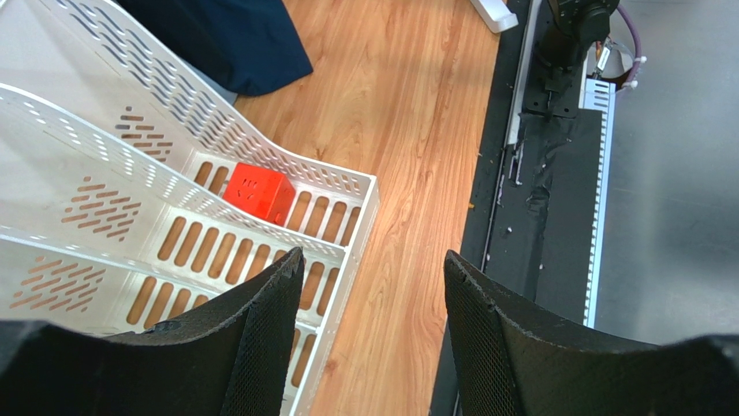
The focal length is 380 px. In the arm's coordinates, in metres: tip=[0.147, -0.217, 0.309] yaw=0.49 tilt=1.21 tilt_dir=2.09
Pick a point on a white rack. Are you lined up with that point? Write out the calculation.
White rack: pixel (83, 58)
Going straight down, the gripper lands at: (392, 313)
Offset right in the image ≈ -0.255 m
Offset up in the image ≈ 0.189 m
Image right, in the arm's axes = (cos(yaw), sin(yaw)) = (cos(0.49), sin(0.49)) = (0.882, 0.471)
Image up, in the arm's axes = (-sin(yaw), cos(yaw)) = (-0.471, 0.882)
Move = offset right · image right + offset up · image up = -0.255 · (0.882, 0.471) + 0.189 · (-0.471, 0.882) = (-0.314, 0.047) m
New position = tip + move = (0.147, -0.217) + (-0.314, 0.047) = (-0.167, -0.170) m
Length of the move = √((-0.314)² + 0.047²) = 0.317 m
Lined up (within 0.02 m)? 0.317 ≥ 0.02, so no
